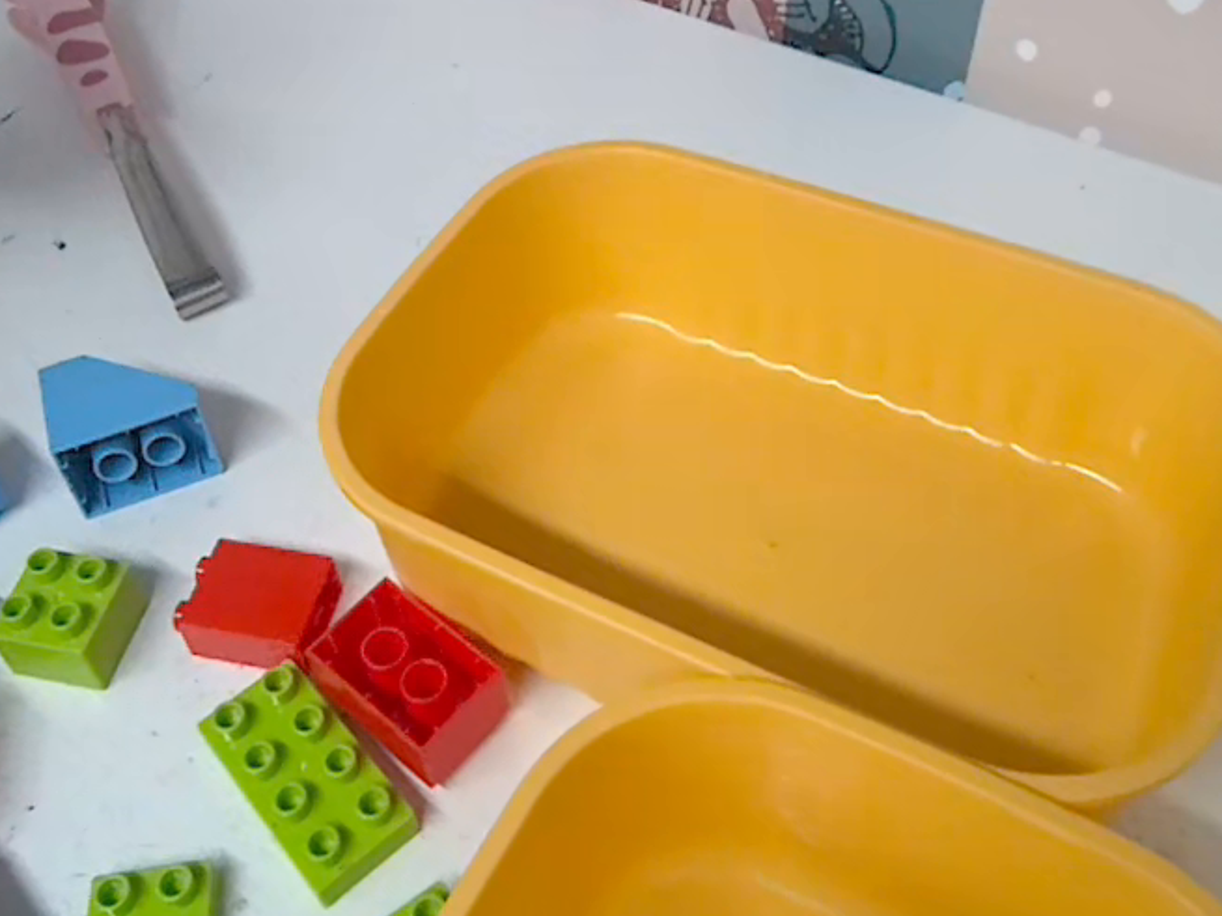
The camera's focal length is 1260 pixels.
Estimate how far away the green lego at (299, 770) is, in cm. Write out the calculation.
Real span ≈ 6.3 cm
Edges: (238, 693), (376, 866)
Span in the image = sqrt((376 - 238)^2 + (866 - 693)^2) = 221 px
Distance from the camera = focal length * real span / span in the image = 1260 * 6.3 / 221 = 35.9 cm
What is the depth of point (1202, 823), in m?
0.330
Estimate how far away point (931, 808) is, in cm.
27.5
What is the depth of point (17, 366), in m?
0.465
